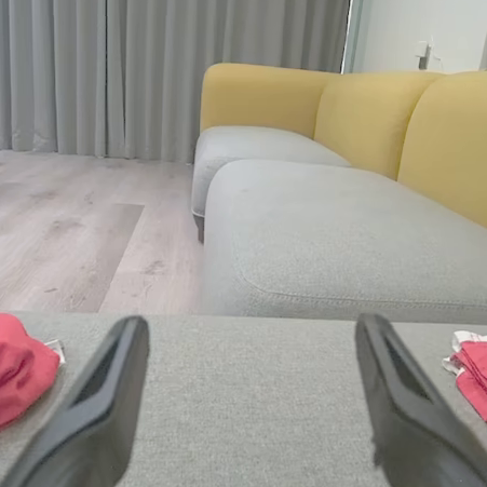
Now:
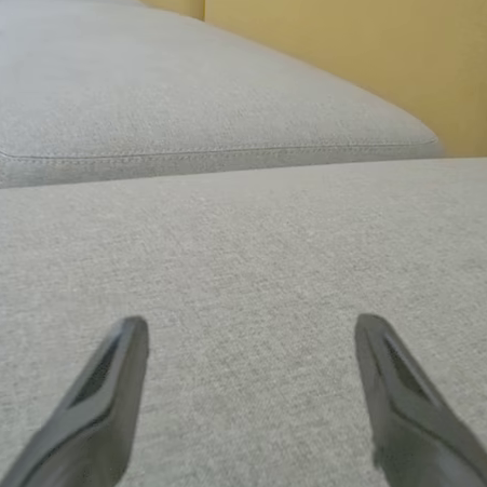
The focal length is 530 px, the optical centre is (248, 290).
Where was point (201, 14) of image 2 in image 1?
[395, 174]
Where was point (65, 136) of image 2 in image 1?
[300, 281]
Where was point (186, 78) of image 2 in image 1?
[387, 242]
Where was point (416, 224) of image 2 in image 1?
out of view
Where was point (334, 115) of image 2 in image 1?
out of view
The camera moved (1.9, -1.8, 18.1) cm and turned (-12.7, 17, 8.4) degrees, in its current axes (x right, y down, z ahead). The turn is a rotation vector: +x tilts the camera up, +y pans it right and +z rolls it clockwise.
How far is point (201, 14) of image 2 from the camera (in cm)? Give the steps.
Same point in image 1: (395, 174)
Lens distortion: small
With the camera's turn undone = (395, 174) rotated by (12.7, -17, -8.4) degrees = (211, 38)
Disparity in y = 38 − 14 = 24 px
Pixels from centre = 38 − 290 = -252 px
Depth = (focal length × move down − pixels from centre × move ahead) ÷ disparity = (530 × (-1.8) − (-252) × 18.1) ÷ 24 = (-954 − (-4561.2)) ÷ 24 = 3607.2 ÷ 24 = 150.3 cm
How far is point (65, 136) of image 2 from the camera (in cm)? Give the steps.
Same point in image 1: (300, 281)
Lens distortion: small
With the camera's turn undone = (300, 281) rotated by (12.7, -17, -8.4) degrees = (129, 163)
Disparity in x = 129 − 65 = 64 px
Pixels from centre = 129 − 248 = -119 px
Depth = (focal length × move right − pixels from centre × move ahead) ÷ disparity = (530 × 1.9 − (-119) × 18.1) ÷ 64 = (1007 − (-2153.9)) ÷ 64 = 3160.9 ÷ 64 = 49.4 cm
